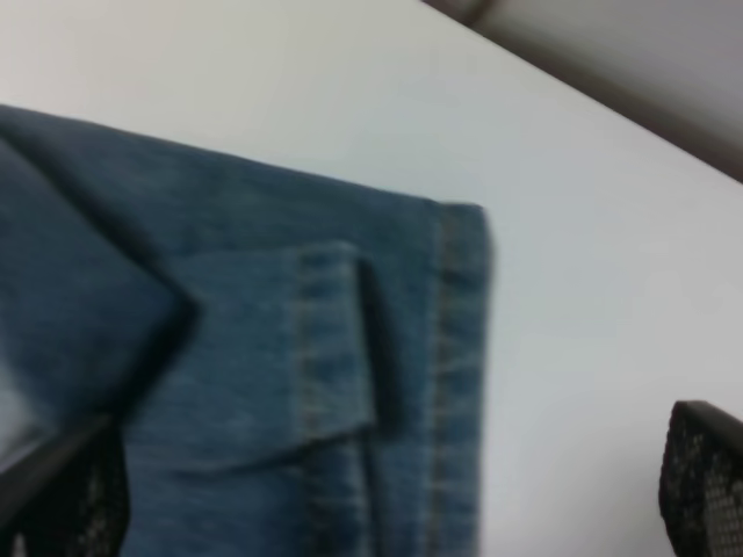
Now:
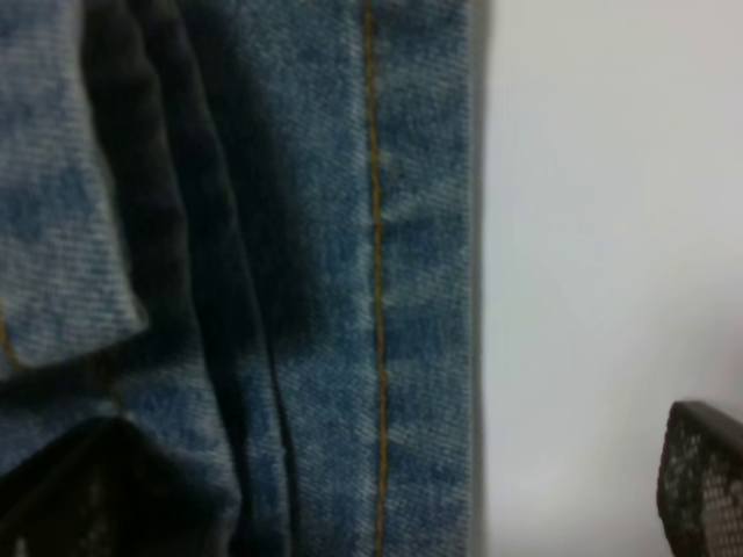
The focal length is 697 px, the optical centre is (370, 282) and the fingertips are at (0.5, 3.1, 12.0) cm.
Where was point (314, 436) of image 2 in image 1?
[395, 488]
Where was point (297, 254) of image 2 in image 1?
[396, 390]
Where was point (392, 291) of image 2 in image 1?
[445, 408]
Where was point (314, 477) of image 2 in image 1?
[393, 513]
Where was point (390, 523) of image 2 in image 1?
[437, 536]
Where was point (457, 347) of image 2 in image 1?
[474, 439]
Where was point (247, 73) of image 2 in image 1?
[380, 295]
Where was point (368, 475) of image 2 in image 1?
[424, 508]
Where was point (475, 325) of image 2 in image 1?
[483, 428]
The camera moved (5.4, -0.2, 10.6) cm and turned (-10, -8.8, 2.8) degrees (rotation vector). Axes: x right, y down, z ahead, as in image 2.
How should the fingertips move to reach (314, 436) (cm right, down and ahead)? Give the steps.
Match in image 1: (395, 488)
Lens distortion: small
With the camera's turn undone = (395, 488) rotated by (10, 8.8, -2.8) degrees = (508, 359)
Shift in x = 508 - 314 = 194 px
Pixels from centre = 508 - 370 = 138 px
Depth = (focal length * move right - pixels from centre * move ahead) / shift = (697 * 5.4 - 138 * 10.6) / 194 = (3763.8 - 1462.8) / 194 = 2301 / 194 = 11.9 cm
Right of the camera = (x - centre x) * depth / focal length = (314 - 370) * 11.9 / 697 = -1.0 cm
Down from the camera = (y - centre y) * depth / focal length = (436 - 282) * 11.9 / 697 = 2.6 cm
Offset = (right, down, depth) - fingertips = (-1.0, 2.6, 11.9) - (0.5, 3.1, 12.0) = (-1.5, -0.5, -0.1) cm
Between the fingers? yes
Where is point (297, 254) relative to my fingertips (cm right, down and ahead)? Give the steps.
Match in image 1: (396, 390)
Lens distortion: small
With the camera's turn undone = (396, 390) rotated by (10, 8.8, -2.8) degrees = (506, 264)
Shift in x = 506 - 297 = 209 px
Pixels from centre = 506 - 370 = 136 px
Depth = (focal length * move right - pixels from centre * move ahead) / shift = (697 * 5.4 - 136 * 10.6) / 209 = (3763.8 - 1441.6) / 209 = 2322.2 / 209 = 11.1 cm
Right of the camera = (x - centre x) * depth / focal length = (297 - 370) * 11.1 / 697 = -1.2 cm
Down from the camera = (y - centre y) * depth / focal length = (254 - 282) * 11.1 / 697 = -0.4 cm
Offset = (right, down, depth) - fingertips = (-1.2, -0.4, 11.1) - (0.5, 3.1, 12.0) = (-1.7, -3.5, -0.9) cm
Between the fingers? no
